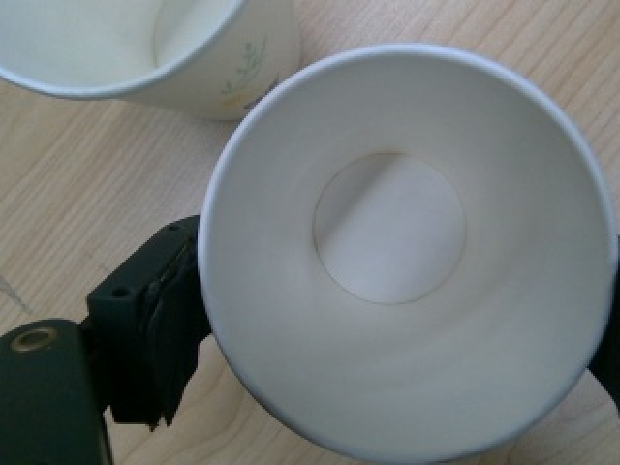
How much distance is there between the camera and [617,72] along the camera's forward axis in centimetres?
13.4

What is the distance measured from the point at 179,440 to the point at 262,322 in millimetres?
109

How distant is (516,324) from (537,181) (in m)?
0.030

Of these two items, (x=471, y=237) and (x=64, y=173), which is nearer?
(x=471, y=237)

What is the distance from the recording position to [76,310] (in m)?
0.171

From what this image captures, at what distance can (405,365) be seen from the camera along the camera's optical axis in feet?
0.309

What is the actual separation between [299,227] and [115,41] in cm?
8.4

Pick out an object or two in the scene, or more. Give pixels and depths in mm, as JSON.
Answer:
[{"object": "white paper cup", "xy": [405, 254], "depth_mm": 138}]

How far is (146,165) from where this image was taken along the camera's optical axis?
6.38 inches

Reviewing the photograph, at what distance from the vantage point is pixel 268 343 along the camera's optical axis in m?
0.087

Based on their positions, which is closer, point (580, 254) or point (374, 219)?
point (580, 254)

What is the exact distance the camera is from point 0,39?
87 millimetres

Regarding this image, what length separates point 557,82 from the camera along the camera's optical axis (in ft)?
0.451

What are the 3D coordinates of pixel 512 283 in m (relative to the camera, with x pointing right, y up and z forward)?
(0.046, -0.012, 0.093)

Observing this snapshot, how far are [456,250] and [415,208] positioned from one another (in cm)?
1.9

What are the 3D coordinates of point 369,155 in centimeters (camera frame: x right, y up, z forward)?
(1.9, 2.5, 13.5)

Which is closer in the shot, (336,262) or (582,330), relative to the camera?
(582,330)

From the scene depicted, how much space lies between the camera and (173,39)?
15.7cm
